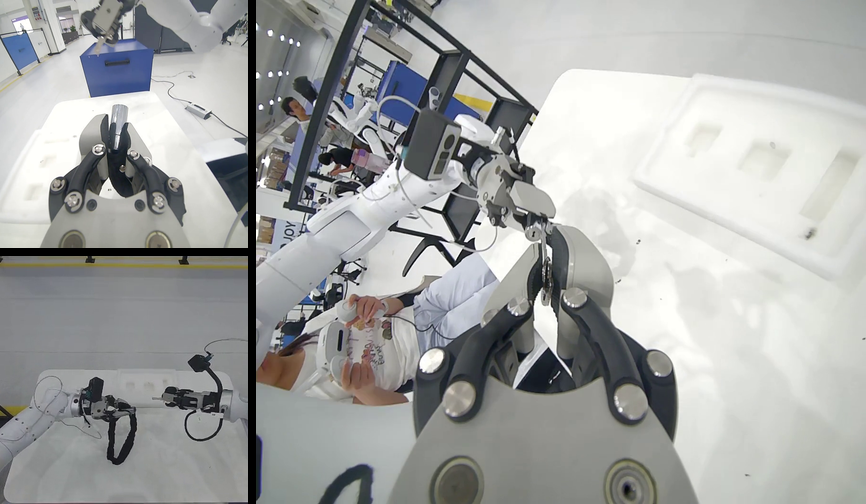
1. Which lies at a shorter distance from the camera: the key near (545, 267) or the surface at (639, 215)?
the key near (545, 267)
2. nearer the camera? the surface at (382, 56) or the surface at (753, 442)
the surface at (753, 442)
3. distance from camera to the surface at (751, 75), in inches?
32.1 in
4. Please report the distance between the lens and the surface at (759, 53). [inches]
31.7 in
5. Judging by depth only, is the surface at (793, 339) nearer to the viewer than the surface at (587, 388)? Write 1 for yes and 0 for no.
0
